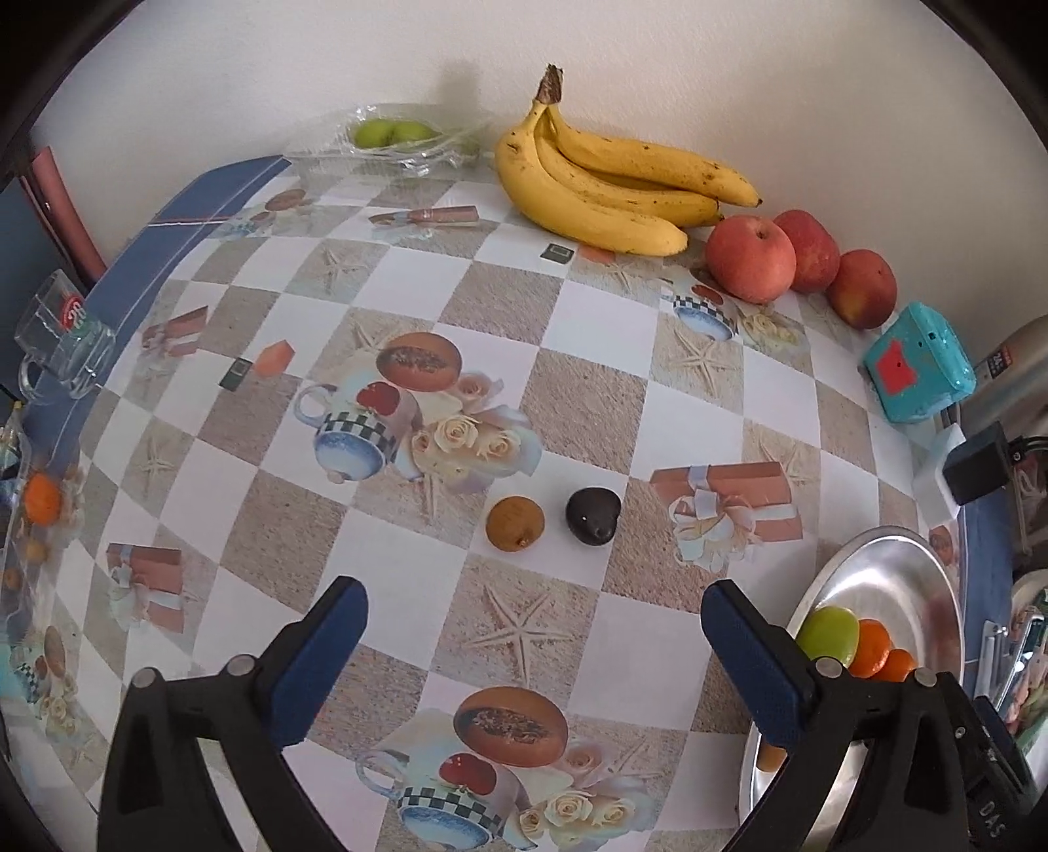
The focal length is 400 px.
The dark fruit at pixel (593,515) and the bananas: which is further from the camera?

The bananas.

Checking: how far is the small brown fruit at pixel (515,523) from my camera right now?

17 centimetres.

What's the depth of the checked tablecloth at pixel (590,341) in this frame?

23 centimetres.

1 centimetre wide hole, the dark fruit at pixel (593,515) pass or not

No.

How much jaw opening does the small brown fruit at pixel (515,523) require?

3 centimetres.

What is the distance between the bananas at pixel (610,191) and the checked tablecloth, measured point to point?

15 centimetres.

